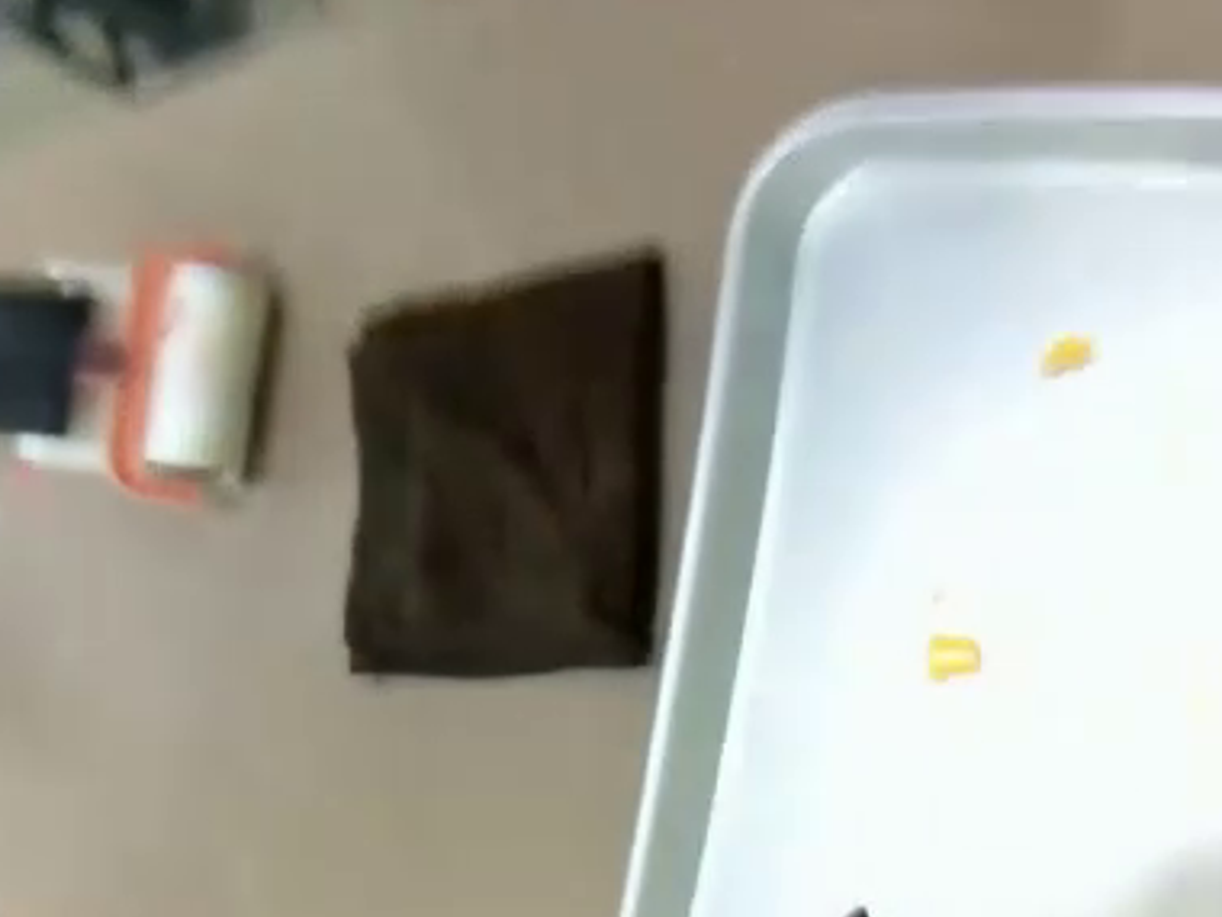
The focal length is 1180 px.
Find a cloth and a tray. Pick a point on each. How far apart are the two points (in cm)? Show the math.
Cloth: at (506, 403), depth ≈ 48.0 cm
Tray: at (1168, 886), depth ≈ 31.1 cm
Gap across the image ≈ 26.3 cm
Depth gap = 48.0 - 31.1 = 16.9 cm
Straight-line distance = √(gap across the image² + depth gap²) = √(26.3² + 16.9²) = 31.3 cm
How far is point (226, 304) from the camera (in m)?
0.569
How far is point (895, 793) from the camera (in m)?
0.374
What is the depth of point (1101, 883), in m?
0.326
